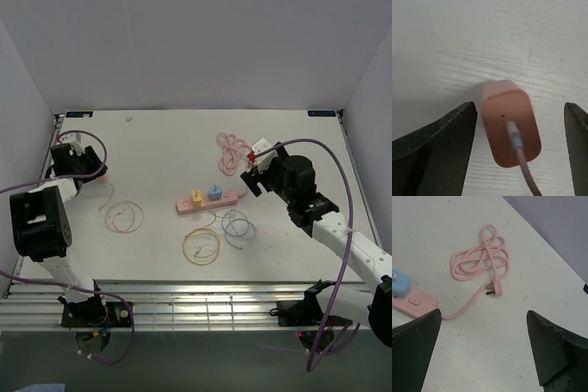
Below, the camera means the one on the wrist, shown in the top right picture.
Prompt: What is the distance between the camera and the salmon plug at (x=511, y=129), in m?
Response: 0.132 meters

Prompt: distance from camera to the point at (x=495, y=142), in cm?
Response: 13.6 centimeters

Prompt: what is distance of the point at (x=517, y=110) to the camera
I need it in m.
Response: 0.135 meters

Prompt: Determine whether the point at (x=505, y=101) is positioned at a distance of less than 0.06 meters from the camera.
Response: Nope

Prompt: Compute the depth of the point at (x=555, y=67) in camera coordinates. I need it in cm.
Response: 20.8 centimeters

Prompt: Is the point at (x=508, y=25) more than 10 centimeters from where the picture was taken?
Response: Yep

